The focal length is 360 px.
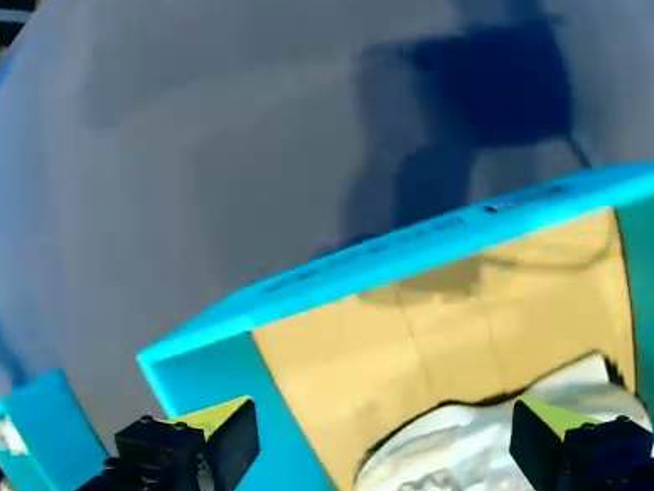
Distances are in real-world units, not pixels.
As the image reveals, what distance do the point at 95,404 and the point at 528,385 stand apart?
1.940 feet

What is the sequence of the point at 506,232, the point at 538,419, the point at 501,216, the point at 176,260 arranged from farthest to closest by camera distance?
the point at 176,260
the point at 501,216
the point at 506,232
the point at 538,419

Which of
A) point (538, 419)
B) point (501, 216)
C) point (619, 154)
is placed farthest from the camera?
point (619, 154)

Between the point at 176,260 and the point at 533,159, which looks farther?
the point at 176,260

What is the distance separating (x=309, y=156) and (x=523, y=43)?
0.707 feet

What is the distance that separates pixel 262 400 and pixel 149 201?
23.2 cm

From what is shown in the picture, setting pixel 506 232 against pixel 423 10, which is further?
pixel 423 10

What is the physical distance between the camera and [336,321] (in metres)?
0.310

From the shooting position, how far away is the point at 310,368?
323mm

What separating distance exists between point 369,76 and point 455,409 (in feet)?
0.988

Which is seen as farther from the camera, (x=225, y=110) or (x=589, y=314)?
(x=225, y=110)

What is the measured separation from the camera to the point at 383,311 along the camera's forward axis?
299 millimetres

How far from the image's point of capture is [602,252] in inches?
9.60

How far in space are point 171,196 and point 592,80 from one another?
1.369 feet

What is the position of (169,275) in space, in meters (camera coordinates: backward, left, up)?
(-0.353, 0.169, -0.029)

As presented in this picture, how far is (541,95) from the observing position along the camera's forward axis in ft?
0.800

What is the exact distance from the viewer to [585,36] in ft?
0.727

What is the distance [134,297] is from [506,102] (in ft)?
1.410

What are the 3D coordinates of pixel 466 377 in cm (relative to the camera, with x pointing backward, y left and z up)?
(-28.8, -12.3, -11.9)

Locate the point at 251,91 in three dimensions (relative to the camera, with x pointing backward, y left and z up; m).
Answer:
(-0.305, 0.073, 0.141)

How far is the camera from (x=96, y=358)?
41.0cm

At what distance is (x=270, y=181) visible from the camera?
1.022 feet

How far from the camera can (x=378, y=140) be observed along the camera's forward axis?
0.933 feet
